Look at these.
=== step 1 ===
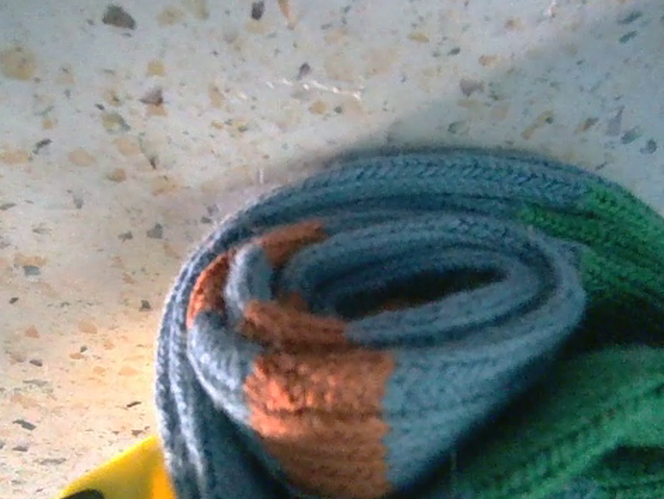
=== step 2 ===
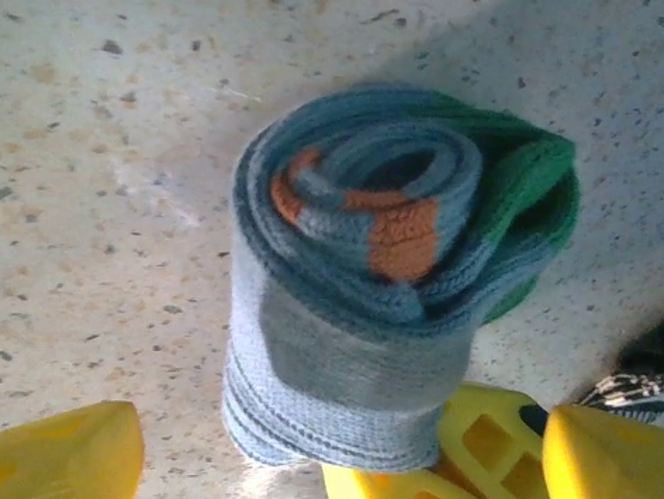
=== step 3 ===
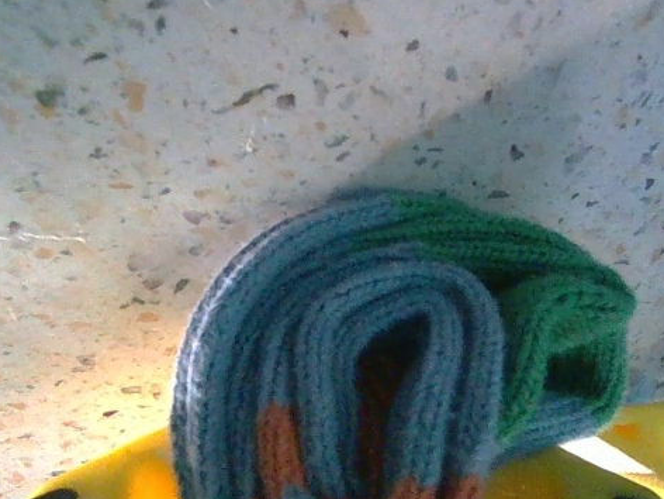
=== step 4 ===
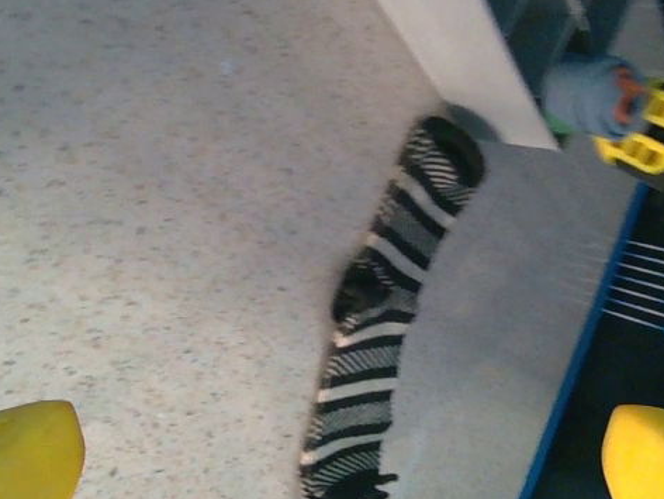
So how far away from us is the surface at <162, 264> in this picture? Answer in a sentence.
I'd estimate 28.6 cm.
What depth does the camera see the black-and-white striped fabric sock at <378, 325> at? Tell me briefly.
40.6 cm or so.
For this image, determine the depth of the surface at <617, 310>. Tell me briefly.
Around 79.6 cm.
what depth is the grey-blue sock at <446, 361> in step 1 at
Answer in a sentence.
I'd say 5.7 cm.
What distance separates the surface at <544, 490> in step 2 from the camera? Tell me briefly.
12.8 cm from the camera.
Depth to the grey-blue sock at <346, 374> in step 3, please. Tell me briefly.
Roughly 6.4 cm.
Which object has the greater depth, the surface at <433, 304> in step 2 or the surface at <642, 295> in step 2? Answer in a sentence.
I'd go with the surface at <642, 295> in step 2.
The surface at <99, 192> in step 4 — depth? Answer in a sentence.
It's roughly 25.5 cm from the lens.
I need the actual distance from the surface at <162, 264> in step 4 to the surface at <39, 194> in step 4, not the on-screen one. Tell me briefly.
Looks like 7.0 cm.
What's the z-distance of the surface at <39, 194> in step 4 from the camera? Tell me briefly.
About 23.7 cm from the camera.
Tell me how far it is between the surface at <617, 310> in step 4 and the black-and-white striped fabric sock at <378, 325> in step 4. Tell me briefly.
Around 54.6 cm, point to point.
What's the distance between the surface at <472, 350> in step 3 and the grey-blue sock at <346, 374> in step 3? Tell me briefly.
Around 1.5 cm.
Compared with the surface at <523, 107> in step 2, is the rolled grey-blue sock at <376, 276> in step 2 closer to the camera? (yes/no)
yes
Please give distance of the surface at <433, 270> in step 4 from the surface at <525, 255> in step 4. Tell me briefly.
Best guess: 16.4 cm.
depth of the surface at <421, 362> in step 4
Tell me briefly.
About 48.3 cm from the camera.
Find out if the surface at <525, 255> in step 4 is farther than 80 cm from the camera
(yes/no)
no
